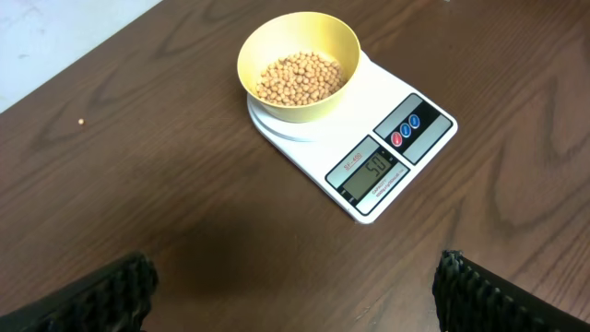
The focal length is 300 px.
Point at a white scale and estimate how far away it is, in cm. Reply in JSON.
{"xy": [361, 150], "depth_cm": 30.3}
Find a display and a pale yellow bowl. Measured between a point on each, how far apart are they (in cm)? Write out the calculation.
Display: at (375, 167), depth ≈ 29.7 cm
Pale yellow bowl: at (300, 31), depth ≈ 32.1 cm
Gap in the image plane ≈ 16.4 cm
Depth gap = 32.1 − 29.7 = 2.4 cm
Straight-line distance = √(gap in the image plane² + depth gap²) = √(16.4² + 2.4²) = 16.6 cm
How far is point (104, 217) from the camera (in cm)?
32.6
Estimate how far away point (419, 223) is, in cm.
28.5
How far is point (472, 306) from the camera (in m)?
0.077
